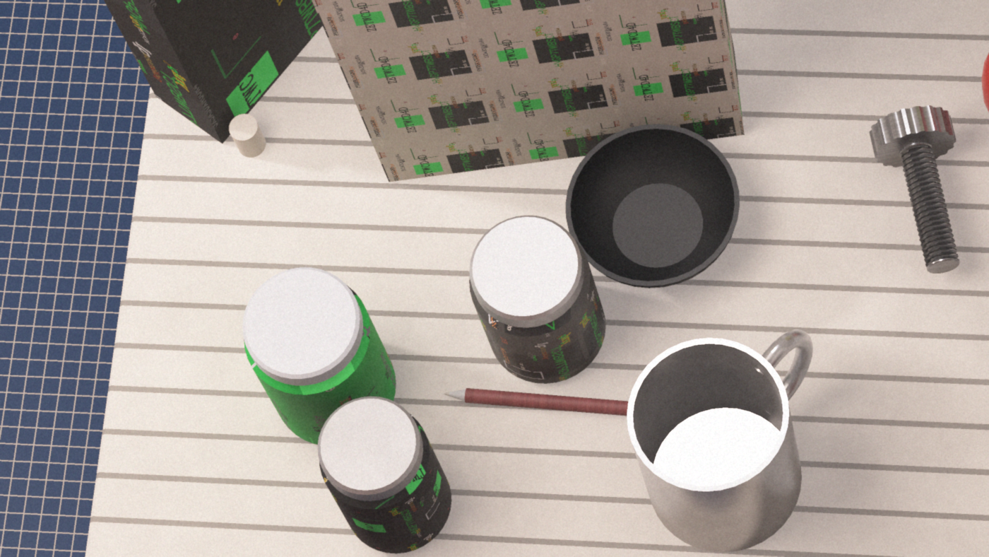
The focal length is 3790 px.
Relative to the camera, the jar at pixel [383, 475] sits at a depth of 2.08 metres.
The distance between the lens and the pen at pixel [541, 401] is 2.19 metres.
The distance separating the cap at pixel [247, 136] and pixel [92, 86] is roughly 1.04 metres.
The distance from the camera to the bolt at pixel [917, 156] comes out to 2.19 metres.
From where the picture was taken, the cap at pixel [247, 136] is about 2.26 metres away.
